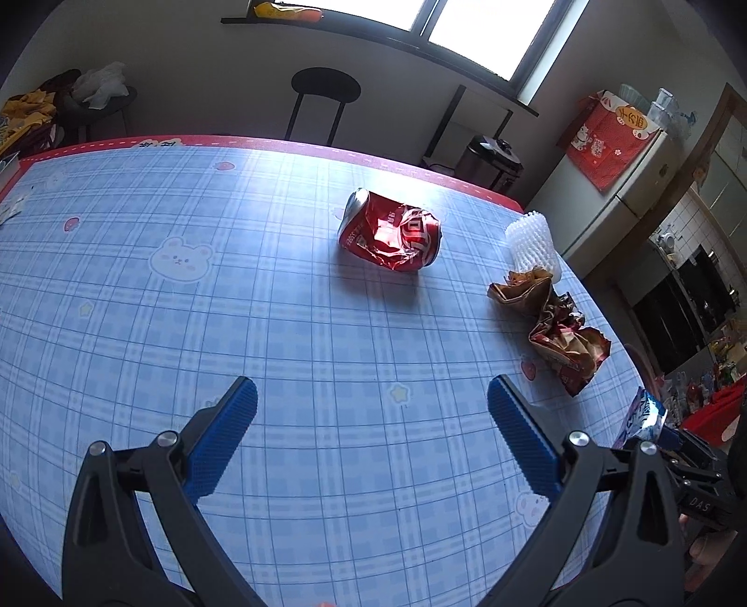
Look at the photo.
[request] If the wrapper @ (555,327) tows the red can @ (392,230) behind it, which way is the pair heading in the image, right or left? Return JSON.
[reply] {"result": "right"}
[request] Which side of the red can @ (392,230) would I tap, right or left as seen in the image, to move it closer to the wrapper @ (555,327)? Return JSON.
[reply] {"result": "left"}
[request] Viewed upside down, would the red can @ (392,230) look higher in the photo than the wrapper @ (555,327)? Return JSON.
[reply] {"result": "no"}
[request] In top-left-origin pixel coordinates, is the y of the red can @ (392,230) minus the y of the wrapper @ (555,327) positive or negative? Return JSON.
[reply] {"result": "negative"}
